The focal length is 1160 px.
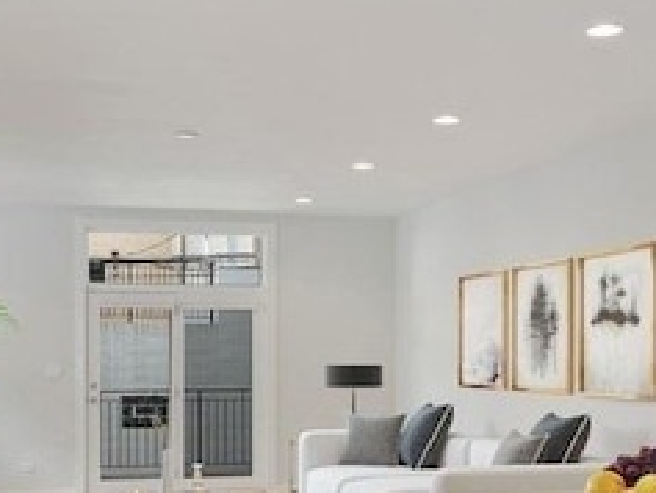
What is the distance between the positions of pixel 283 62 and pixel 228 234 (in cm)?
554

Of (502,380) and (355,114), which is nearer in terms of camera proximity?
(355,114)

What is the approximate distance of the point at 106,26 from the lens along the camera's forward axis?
4671 millimetres

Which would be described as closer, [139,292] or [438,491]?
[438,491]

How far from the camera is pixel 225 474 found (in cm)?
1062

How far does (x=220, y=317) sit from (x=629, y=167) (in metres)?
4.86

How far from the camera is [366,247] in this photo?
36.2 ft

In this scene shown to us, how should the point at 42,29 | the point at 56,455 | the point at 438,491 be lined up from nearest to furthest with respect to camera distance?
the point at 42,29, the point at 438,491, the point at 56,455

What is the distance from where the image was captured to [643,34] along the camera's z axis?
4.81m

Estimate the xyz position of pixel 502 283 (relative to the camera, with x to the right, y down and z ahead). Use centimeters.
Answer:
(126, 28, 842)

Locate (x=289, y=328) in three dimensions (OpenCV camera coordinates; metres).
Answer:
(-0.36, 0.76, 10.76)

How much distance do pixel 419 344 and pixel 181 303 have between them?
7.15ft

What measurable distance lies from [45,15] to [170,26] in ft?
1.59

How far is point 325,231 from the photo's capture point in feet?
35.8

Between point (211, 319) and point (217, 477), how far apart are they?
1.46m

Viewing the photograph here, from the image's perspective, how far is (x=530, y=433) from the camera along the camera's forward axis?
714cm

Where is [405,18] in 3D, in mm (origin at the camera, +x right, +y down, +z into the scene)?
(300, -882, 4568)

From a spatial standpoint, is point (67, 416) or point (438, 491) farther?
point (67, 416)

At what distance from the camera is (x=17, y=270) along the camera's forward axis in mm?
10099

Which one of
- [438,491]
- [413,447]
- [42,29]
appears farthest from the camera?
[413,447]

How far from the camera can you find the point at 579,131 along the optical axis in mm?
6831

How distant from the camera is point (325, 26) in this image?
468 centimetres

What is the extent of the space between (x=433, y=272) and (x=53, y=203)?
10.9 ft
